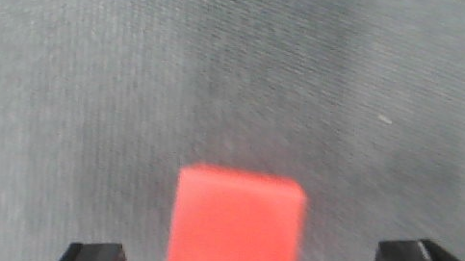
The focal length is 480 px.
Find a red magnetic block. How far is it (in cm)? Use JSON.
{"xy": [238, 221], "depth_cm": 12.3}
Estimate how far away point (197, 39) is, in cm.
15.8
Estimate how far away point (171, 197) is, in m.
0.158
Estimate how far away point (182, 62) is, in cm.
15.8
